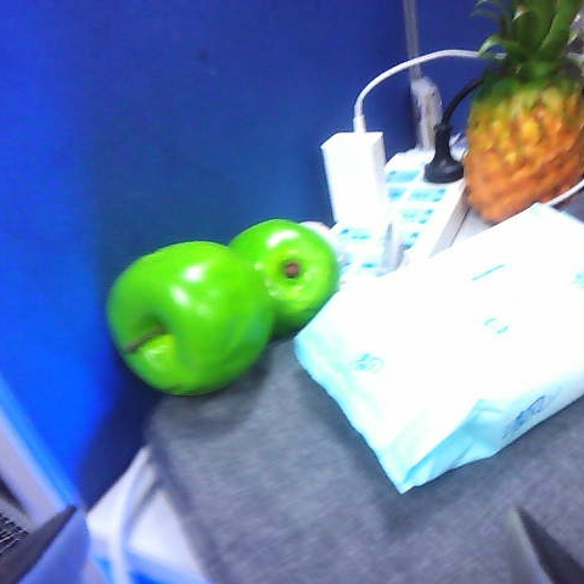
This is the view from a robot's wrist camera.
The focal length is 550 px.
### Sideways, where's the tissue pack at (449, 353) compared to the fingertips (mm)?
right: 57 millimetres

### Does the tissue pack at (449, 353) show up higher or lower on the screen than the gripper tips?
higher

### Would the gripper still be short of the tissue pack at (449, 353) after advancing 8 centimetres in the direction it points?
yes

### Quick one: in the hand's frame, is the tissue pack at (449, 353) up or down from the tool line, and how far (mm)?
down: 75 millimetres

